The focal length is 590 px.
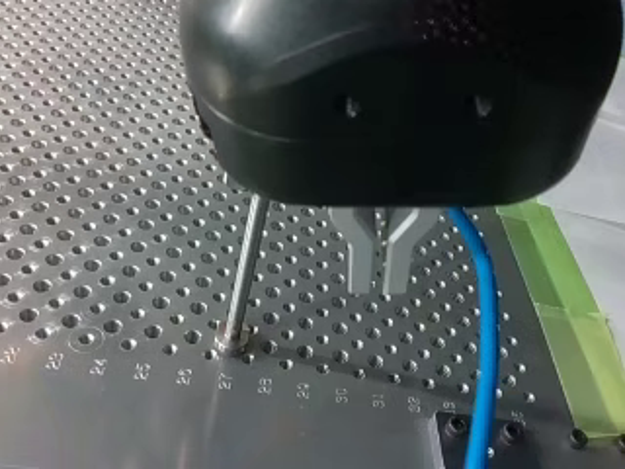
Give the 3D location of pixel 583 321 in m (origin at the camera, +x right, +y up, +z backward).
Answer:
(0.181, -0.058, -0.390)

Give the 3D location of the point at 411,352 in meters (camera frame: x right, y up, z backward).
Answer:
(0.057, -0.068, -0.336)

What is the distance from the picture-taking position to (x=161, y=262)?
1.137ft

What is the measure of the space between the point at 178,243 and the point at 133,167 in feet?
0.26

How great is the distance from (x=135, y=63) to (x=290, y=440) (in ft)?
1.17

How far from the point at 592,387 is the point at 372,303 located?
0.14 m

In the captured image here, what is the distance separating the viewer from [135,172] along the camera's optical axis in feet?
1.32

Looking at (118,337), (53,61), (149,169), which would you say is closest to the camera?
(118,337)

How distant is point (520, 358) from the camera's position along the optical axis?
35.1 cm

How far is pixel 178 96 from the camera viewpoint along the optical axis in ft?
1.59

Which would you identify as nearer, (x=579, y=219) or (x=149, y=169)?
(x=149, y=169)

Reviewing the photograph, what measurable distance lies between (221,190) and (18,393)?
185 mm

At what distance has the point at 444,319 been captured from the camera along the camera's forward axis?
0.36 meters

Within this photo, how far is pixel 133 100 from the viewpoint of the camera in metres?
0.47

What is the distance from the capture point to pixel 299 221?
1.315 ft

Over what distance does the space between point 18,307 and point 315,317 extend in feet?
0.50

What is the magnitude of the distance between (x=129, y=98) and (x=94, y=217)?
0.476ft

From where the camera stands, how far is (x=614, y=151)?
2.062 feet

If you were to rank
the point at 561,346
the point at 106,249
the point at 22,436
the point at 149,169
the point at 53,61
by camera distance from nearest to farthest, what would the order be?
the point at 22,436
the point at 106,249
the point at 561,346
the point at 149,169
the point at 53,61

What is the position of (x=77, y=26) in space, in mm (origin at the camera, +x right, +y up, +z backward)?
(-204, 181, -533)

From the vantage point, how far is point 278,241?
0.38 metres

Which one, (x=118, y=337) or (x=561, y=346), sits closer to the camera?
(x=118, y=337)

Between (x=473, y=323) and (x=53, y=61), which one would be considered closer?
(x=473, y=323)
